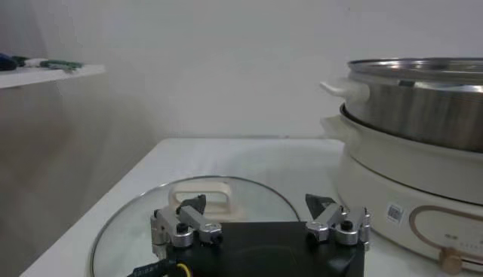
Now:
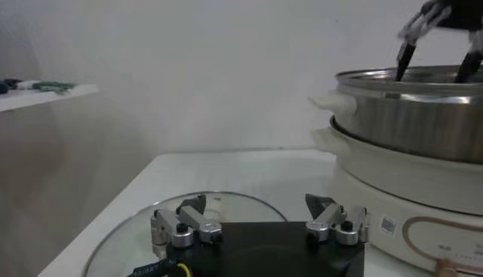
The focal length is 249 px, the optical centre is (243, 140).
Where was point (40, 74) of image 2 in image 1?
[46, 53]
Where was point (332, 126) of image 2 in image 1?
[342, 113]
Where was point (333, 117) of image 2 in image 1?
[344, 105]
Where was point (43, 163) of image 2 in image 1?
[49, 143]
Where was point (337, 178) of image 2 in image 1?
[344, 166]
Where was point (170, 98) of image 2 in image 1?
[177, 82]
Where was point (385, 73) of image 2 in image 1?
[397, 63]
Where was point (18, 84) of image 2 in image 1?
[26, 62]
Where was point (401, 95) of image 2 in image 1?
[416, 83]
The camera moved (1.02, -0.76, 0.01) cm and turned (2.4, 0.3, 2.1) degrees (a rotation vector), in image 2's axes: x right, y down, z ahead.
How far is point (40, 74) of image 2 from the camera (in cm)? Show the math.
Match in image 1: (46, 53)
Lens distortion: small
Corrected for the turn = (46, 53) rotated by (-2.4, -0.3, -2.1) degrees = (44, 71)
Shift in x = 44 - 40 = 4 px, too small to triangulate
Depth by eye ≈ 65.3 cm
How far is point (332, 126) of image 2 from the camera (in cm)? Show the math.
Match in image 1: (342, 113)
Lens distortion: small
Corrected for the turn = (342, 113) rotated by (-2.4, -0.3, -2.1) degrees = (339, 120)
Shift in x = 339 - 332 = 7 px, too small to triangulate
Depth by eye ≈ 35.8 cm
